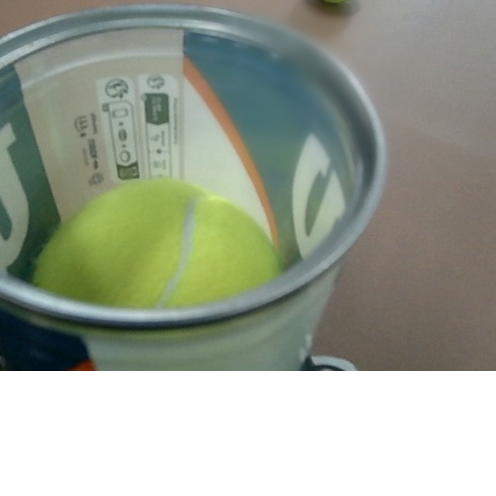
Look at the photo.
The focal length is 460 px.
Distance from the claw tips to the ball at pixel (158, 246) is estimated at 4 cm.
